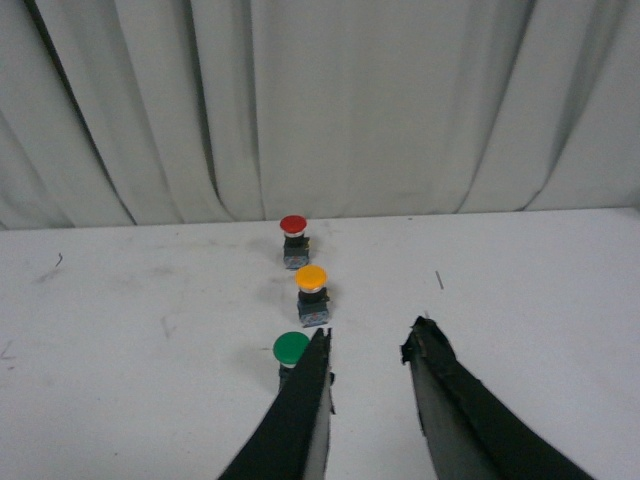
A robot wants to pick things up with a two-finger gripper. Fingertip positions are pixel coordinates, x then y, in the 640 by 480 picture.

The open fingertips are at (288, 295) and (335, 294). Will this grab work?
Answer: Yes

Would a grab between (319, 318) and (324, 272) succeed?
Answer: Yes

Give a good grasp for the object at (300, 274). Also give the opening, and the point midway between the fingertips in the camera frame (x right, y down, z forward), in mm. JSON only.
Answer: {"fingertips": [[288, 295], [335, 292]], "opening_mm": 58, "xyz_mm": [-11, 60, 488]}

